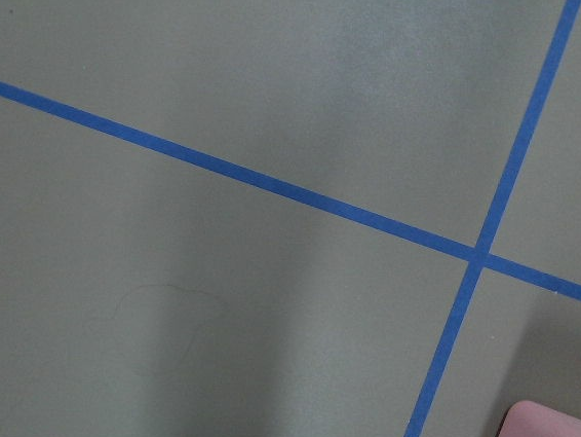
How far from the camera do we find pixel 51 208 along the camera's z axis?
1.132 ft

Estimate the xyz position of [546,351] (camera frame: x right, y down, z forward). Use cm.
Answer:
(17.3, 9.0, 32.3)

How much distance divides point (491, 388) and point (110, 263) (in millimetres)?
281

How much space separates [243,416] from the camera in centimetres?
33.5

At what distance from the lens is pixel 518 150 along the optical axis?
32.5 cm

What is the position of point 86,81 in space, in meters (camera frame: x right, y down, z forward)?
(-0.148, -0.099, 0.344)

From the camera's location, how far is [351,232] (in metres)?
0.33

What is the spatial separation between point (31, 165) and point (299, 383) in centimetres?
25.1

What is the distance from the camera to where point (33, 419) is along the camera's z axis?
34.5 centimetres

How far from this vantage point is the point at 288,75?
0.34 m

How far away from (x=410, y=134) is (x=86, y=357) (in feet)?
0.92

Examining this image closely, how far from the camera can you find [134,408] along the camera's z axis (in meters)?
0.34

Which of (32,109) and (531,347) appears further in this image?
(32,109)

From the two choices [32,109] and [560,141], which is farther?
[32,109]

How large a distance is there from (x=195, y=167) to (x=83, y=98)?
3.83 inches

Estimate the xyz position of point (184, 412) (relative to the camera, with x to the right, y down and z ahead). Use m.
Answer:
(-0.077, 0.140, 0.338)

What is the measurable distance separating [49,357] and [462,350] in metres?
0.30

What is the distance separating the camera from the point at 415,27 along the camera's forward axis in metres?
0.33

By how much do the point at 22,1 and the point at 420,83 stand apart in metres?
0.30

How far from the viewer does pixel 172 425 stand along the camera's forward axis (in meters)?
0.34
